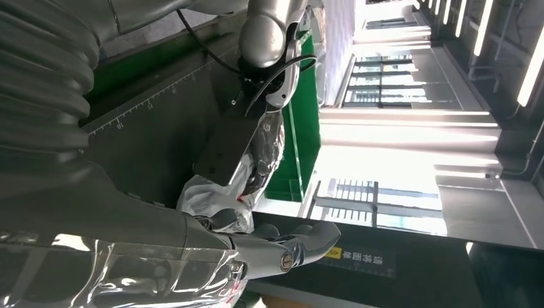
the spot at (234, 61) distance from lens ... 52.1 centimetres
